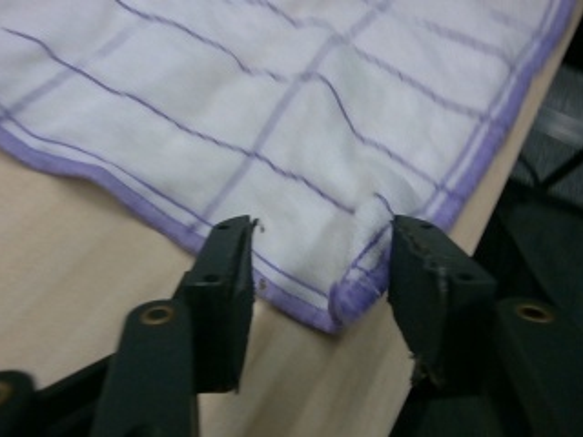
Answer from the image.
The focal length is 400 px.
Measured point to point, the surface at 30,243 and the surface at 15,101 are 7 cm apart.
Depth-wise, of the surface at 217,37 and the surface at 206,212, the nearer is the surface at 206,212.
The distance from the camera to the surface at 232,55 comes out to 20 cm.
